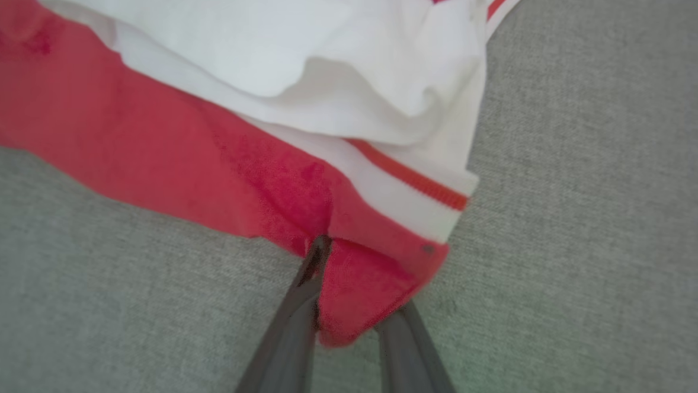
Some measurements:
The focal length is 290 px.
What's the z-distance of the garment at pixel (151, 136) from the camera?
around 9.6cm
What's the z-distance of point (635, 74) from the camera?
around 11.2cm
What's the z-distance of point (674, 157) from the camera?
around 10.4cm
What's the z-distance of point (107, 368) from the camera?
around 9.5cm
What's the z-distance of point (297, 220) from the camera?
around 9.1cm
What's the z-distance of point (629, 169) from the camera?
around 10.2cm
